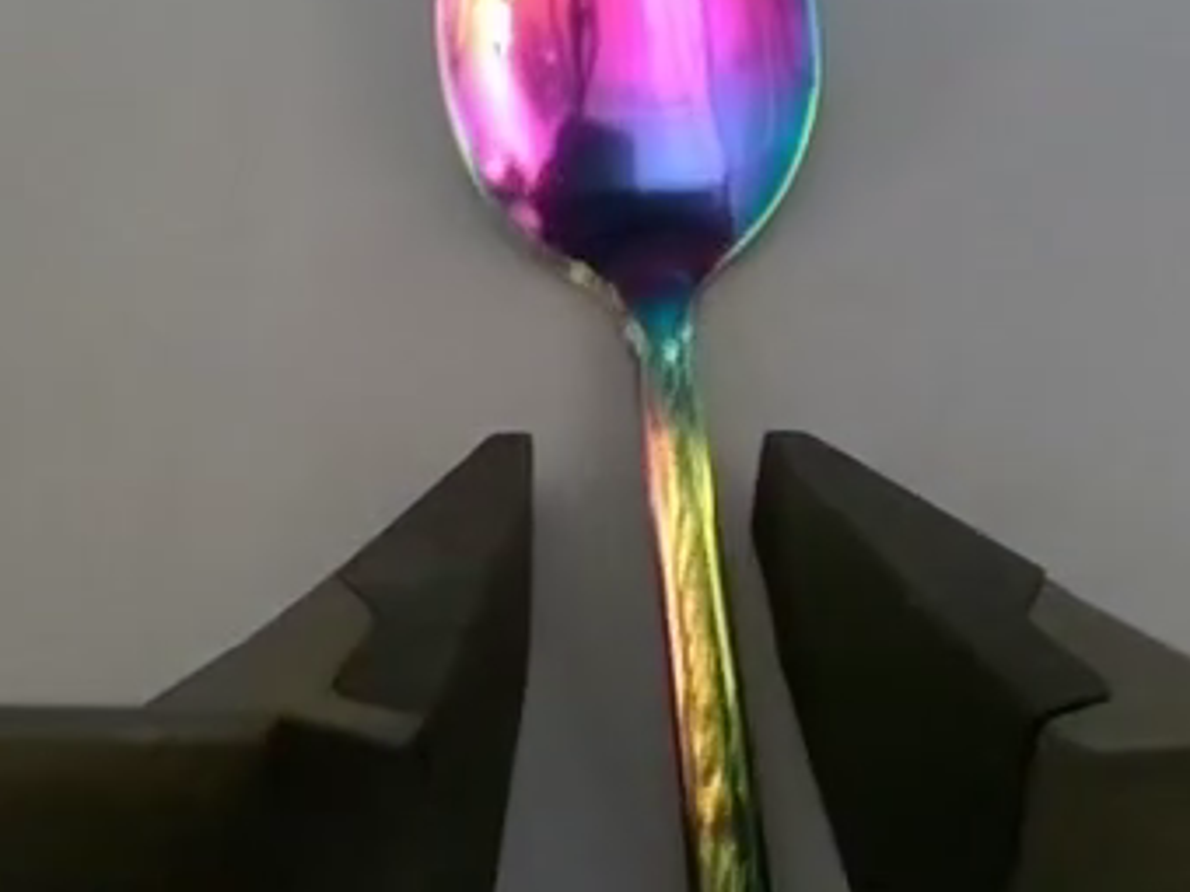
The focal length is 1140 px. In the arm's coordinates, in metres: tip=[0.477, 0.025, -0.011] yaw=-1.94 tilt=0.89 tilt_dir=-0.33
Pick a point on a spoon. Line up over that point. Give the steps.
Spoon: at (635, 5)
Where the gripper would land: (643, 478)
Gap right in the image ≈ 0.000 m
Gap up in the image ≈ 0.039 m
Image right, in the arm's axes = (cos(yaw), sin(yaw)) = (cos(-1.94), sin(-1.94)) = (-0.361, -0.933)
Image up, in the arm's axes = (-sin(yaw), cos(yaw)) = (0.933, -0.361)
Move = gap right × image right + gap up × image up = 0.000 × (-0.361, -0.933) + 0.039 × (0.933, -0.361) = (0.036, -0.014) m
New position = tip + move = (0.477, 0.025) + (0.036, -0.014) = (0.513, 0.011) m
Distance to move = √(0.036² + (-0.014)²) = 0.039 m
Lined up before moving (within 0.02 m)? 0.039 ≥ 0.02, so no
